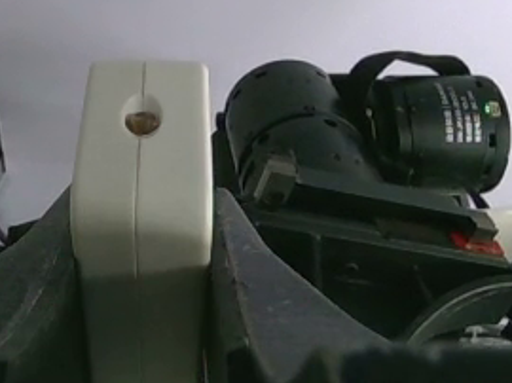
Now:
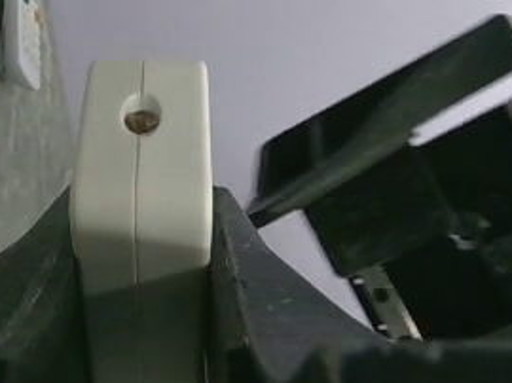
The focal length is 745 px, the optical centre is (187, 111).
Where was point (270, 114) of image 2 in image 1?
[173, 7]
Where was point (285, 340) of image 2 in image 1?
on the gripper
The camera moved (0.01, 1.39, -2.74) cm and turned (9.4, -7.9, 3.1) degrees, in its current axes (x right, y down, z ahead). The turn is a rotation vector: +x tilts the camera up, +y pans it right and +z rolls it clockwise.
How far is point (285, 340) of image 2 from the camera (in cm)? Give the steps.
In image 1: it moves with the camera, so can't triangulate
Estimated depth ≈ 7.8 cm
